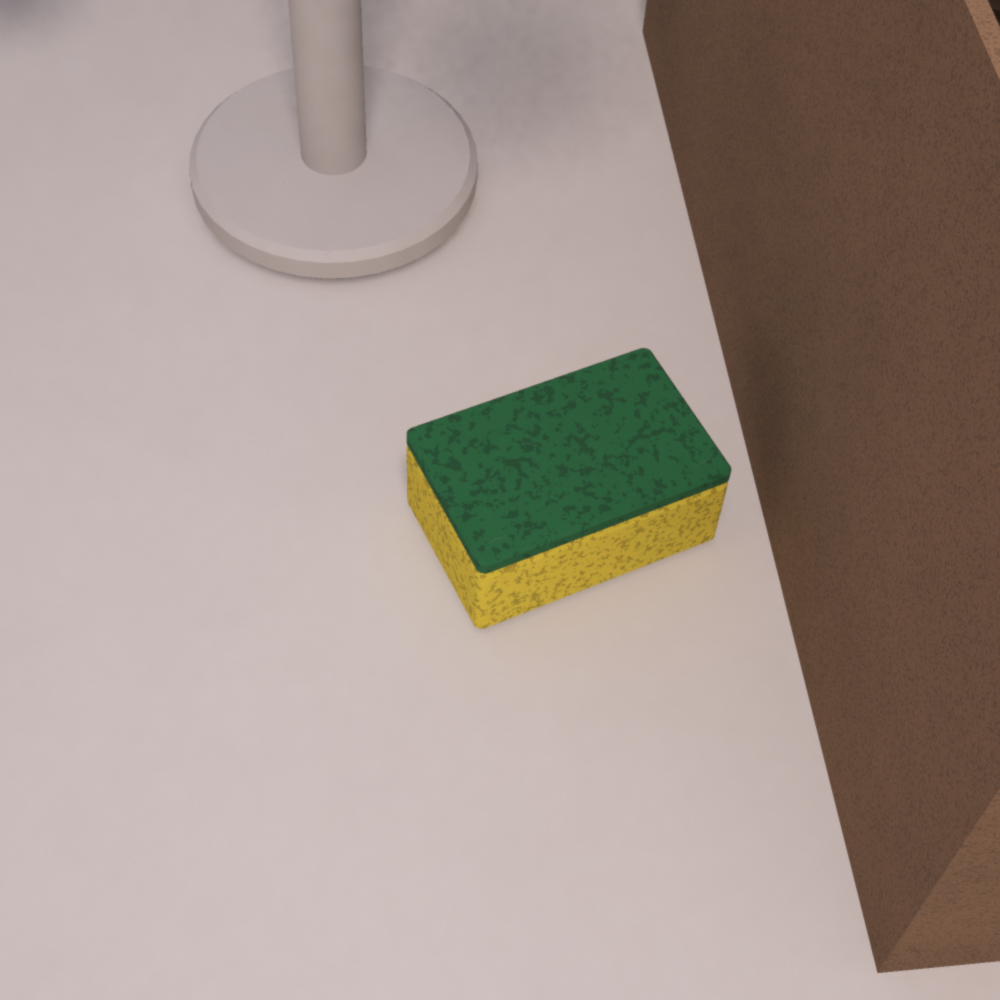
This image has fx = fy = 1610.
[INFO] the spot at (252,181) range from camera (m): 0.59
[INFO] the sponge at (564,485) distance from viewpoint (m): 0.49
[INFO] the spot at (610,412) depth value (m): 0.50
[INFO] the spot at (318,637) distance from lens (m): 0.50
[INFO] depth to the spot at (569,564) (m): 0.49
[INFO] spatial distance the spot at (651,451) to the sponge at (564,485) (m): 0.03
